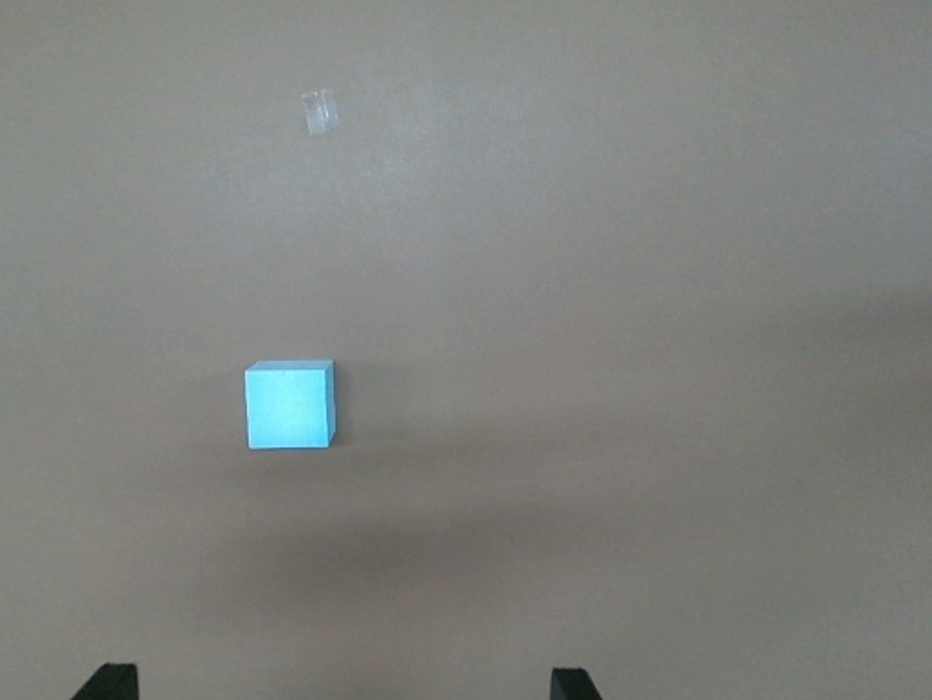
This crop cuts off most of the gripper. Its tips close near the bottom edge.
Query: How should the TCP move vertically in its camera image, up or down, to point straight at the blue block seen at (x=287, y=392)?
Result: Up
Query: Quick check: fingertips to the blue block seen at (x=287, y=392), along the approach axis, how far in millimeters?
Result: 377 millimeters
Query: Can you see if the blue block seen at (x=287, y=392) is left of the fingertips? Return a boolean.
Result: True
